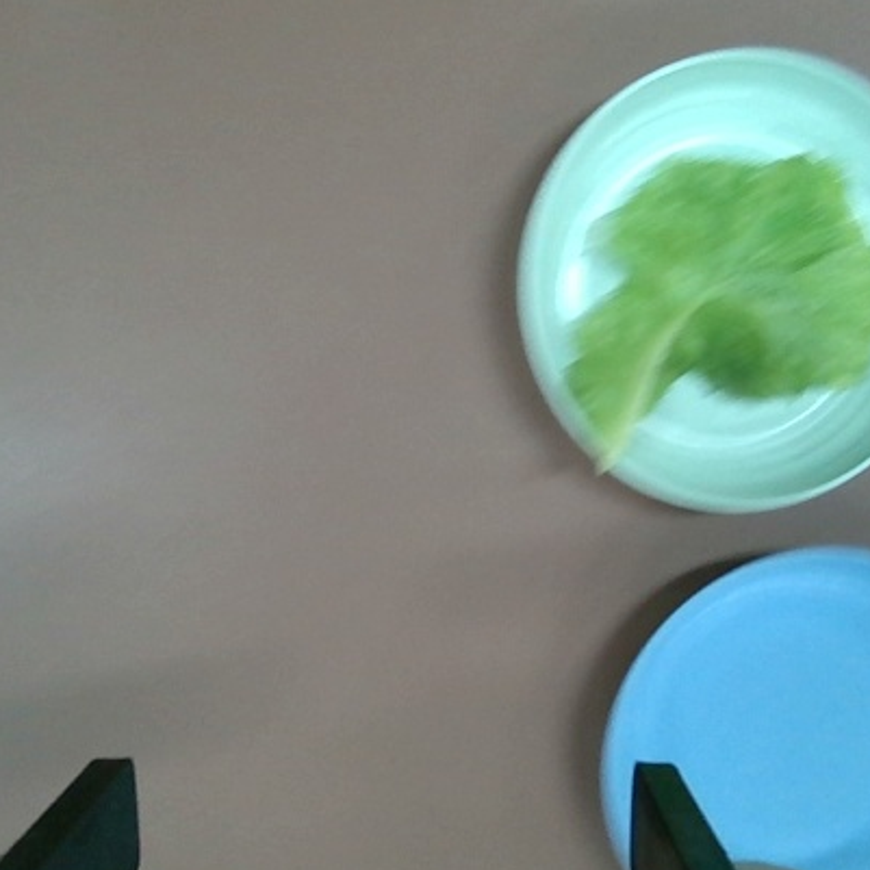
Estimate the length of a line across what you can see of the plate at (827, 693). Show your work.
Physical size ~ 16.1 cm
Edge pixels: (781, 866), (867, 550)
Apparent size = sqrt((867 - 781)**2 + (866 - 550)**2) = 327 px
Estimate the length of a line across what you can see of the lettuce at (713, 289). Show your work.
Physical size ~ 14.0 cm
Edge pixels: (574, 337), (866, 237)
Apparent size = sqrt((866 - 574)**2 + (337 - 237)**2) = 309 px
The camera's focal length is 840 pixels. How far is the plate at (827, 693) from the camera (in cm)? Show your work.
Distance from the camera = focal length * physical size / apparent size = 840 * 16.1 / 327 = 41.4 cm
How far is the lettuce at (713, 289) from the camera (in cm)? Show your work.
Distance from the camera = focal length * physical size / apparent size = 840 * 14.0 / 309 = 38.1 cm
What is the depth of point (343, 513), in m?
0.39
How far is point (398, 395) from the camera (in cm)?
38.7
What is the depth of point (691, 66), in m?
0.36
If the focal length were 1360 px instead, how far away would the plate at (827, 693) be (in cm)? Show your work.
Distance from the camera = focal length * physical size / apparent size = 1360 * 16.1 / 327 = 67.0 cm
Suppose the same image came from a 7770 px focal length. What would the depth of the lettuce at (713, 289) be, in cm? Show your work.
Distance from the camera = focal length * physical size / apparent size = 7770 * 14.0 / 309 = 352.0 cm
